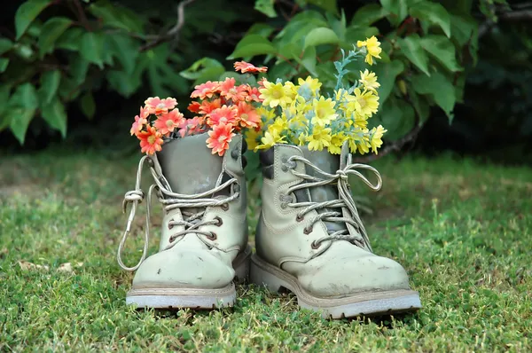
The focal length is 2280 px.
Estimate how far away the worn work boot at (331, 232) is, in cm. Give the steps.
Endpoints: (344, 143), (343, 317)
Real size: about 20.0 cm
Size in the image = sqrt((344 - 343)^2 + (317 - 143)^2) = 174 px
Distance = focal length * real size / size in the image = 2280 * 20.0 / 174 = 262.1 cm
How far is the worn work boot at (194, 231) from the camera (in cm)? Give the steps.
Endpoints: (189, 135), (189, 308)
Real size: about 20.0 cm
Size in the image = 308 - 135 = 173 px
Distance = focal length * real size / size in the image = 2280 * 20.0 / 173 = 263.6 cm
